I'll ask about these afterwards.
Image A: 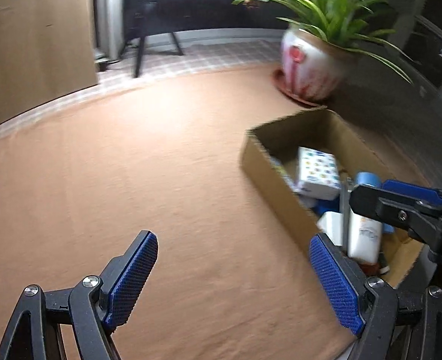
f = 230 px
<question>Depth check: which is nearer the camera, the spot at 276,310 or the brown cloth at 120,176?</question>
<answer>spot at 276,310</answer>
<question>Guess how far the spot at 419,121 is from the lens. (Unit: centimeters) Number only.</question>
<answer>54.5</answer>
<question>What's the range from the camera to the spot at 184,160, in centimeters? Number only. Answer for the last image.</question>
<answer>31.7</answer>
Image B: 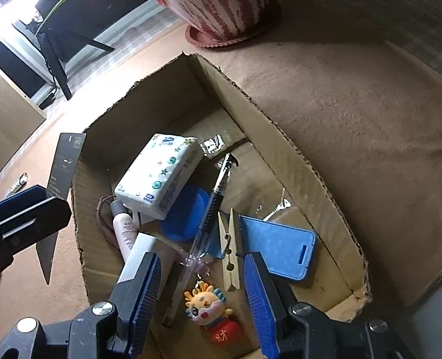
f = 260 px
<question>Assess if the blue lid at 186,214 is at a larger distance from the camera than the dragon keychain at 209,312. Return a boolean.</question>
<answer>true</answer>
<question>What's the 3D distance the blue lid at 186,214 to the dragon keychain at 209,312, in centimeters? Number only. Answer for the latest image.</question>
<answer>8.4</answer>
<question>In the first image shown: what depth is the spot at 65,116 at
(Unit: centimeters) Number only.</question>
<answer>33.4</answer>
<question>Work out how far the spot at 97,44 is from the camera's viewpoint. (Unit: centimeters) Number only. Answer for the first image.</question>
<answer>43.8</answer>
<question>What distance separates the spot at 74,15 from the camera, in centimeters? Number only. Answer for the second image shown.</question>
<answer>47.1</answer>
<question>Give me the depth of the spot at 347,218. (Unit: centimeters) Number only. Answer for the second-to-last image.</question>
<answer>24.6</answer>
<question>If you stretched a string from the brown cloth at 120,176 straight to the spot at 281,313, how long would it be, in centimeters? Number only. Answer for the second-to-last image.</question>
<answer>25.8</answer>
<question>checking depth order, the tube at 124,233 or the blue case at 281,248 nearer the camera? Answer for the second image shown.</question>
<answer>blue case</answer>
